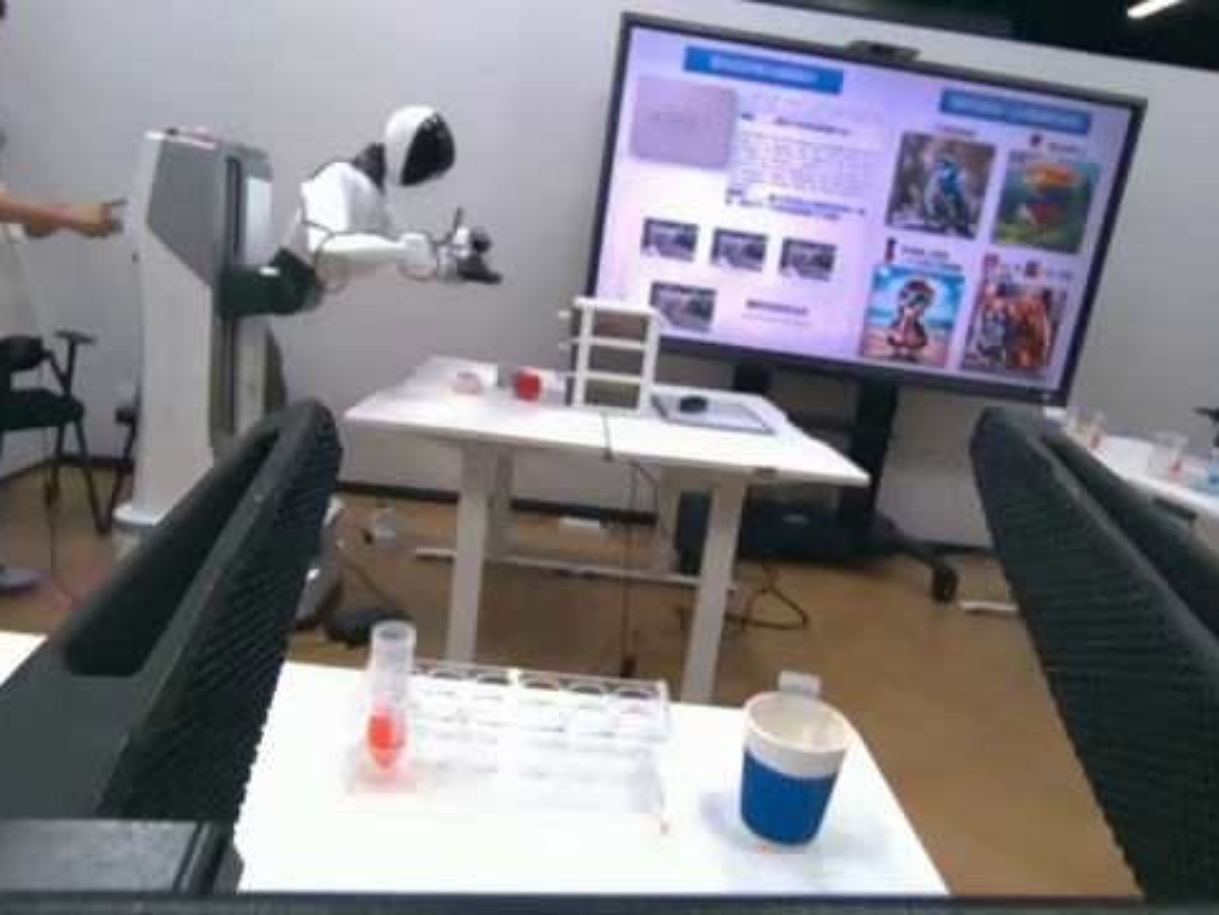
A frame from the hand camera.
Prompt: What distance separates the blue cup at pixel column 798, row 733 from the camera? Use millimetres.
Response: About 617 mm from the camera.

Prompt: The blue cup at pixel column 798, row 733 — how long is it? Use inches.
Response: It measures roughly 4.1 in.

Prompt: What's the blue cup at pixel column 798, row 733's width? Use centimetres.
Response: 6.5 cm wide.

